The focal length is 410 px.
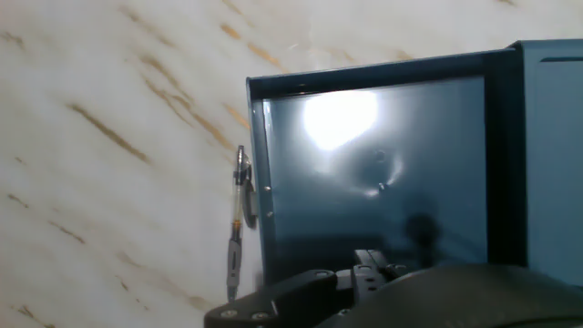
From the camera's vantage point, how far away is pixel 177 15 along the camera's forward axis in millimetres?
372

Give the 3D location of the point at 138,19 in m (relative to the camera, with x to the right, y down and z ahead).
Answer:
(-0.143, -0.131, 0.371)

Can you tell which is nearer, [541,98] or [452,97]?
[541,98]

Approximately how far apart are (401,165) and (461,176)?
0.174 feet

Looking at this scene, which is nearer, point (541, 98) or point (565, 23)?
point (541, 98)

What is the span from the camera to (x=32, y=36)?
36.8cm

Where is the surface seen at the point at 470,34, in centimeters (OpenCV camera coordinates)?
(15.9, -12.1, 37.9)

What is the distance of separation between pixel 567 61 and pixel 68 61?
40.6 centimetres

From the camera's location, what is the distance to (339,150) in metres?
0.367

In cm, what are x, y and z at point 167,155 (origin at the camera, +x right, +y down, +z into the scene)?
(-11.8, -0.9, 37.3)

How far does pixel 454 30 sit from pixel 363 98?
0.108 m

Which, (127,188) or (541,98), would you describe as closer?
(541,98)

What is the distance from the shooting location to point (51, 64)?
36.9cm

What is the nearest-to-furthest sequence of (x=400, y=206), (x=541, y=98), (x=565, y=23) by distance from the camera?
1. (x=541, y=98)
2. (x=400, y=206)
3. (x=565, y=23)

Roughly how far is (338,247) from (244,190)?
0.098 m

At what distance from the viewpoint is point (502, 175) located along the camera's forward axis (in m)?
0.336

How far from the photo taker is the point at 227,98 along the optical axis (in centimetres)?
37.4

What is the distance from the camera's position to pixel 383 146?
0.364 metres

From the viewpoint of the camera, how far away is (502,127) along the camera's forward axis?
0.333 meters

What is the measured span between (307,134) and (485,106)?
0.157 meters

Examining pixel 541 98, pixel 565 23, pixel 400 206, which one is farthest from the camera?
pixel 565 23

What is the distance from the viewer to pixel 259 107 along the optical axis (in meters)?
0.360

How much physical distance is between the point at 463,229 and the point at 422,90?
12.5 cm
